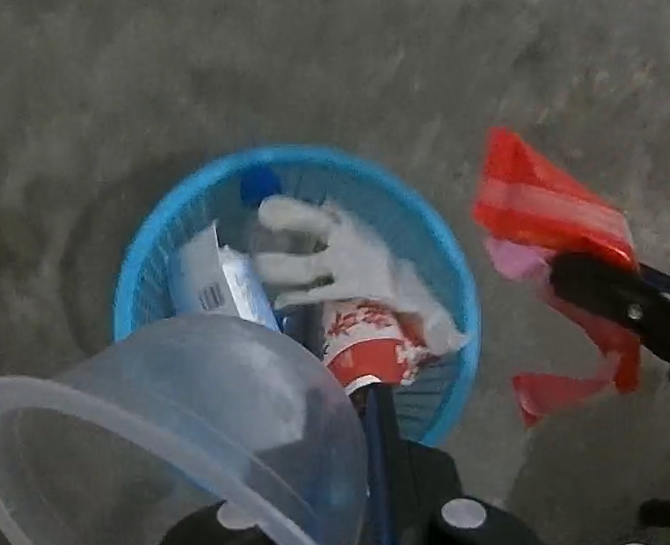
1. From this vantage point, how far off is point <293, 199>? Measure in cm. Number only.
43.2
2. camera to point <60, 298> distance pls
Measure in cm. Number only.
54.1
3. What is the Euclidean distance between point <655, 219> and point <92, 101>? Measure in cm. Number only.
77.1
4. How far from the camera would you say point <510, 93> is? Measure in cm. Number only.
71.7
